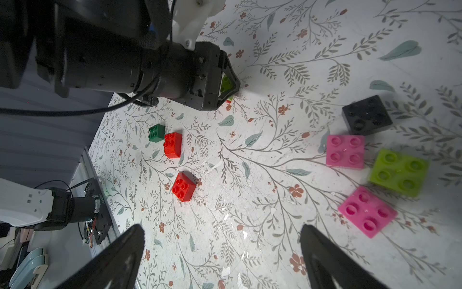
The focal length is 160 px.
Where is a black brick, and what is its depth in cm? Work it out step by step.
Position in the image: (366, 114)
Opposite edges: (360, 100), (372, 130)
Span in pixels = sqrt((372 - 360)^2 + (130 - 100)^2) = 32 px
Real span ≈ 3.1 cm
Depth = focal length * real span / span in pixels = 160 * 3.1 / 32 = 15.5 cm
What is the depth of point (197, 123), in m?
0.330
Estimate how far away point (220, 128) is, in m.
0.294
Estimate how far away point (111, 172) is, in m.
0.494
